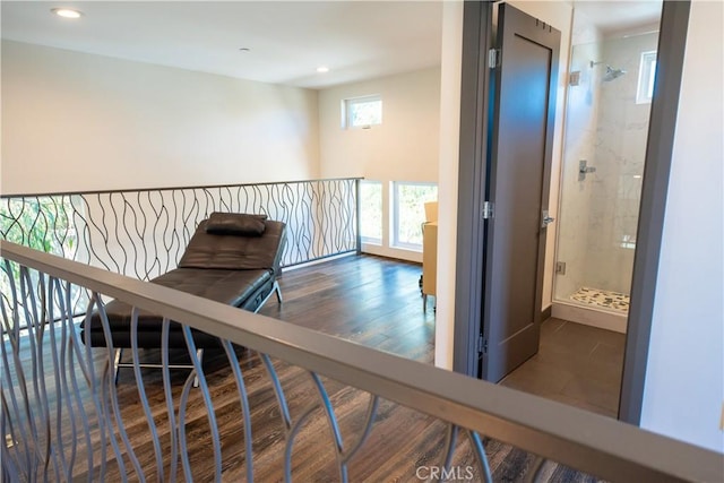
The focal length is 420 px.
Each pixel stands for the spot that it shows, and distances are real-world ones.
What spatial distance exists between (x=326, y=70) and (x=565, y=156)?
9.48ft

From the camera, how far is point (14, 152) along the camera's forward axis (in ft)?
12.2

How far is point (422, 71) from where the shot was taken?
16.4ft

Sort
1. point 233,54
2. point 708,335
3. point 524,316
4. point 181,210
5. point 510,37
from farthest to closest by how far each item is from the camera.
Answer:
point 181,210 → point 233,54 → point 524,316 → point 510,37 → point 708,335

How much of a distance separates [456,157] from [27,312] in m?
1.95

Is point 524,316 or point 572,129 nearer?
point 524,316

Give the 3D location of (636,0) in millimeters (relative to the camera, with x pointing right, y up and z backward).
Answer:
(1973, 1733, -2996)

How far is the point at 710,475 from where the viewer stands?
15.6 inches

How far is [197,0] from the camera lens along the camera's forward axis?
2754 millimetres

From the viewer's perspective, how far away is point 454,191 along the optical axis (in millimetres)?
2258

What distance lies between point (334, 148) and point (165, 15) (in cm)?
339

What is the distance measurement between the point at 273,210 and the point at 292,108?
59.6 inches

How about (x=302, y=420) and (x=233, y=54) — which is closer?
(x=302, y=420)

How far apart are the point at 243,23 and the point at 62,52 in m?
2.03

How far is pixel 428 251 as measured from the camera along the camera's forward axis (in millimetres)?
3471

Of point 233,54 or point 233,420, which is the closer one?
point 233,420

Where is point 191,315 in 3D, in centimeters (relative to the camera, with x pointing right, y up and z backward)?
(-33, -14, -81)

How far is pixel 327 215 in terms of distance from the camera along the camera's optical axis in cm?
645

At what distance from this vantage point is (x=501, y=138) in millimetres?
2176

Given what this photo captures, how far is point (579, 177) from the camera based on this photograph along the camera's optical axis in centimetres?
369

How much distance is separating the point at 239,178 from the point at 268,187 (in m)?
0.42

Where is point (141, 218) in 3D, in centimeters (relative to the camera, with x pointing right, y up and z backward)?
(-244, 25, -463)

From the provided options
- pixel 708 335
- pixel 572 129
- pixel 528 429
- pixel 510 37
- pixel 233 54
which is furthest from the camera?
pixel 233 54
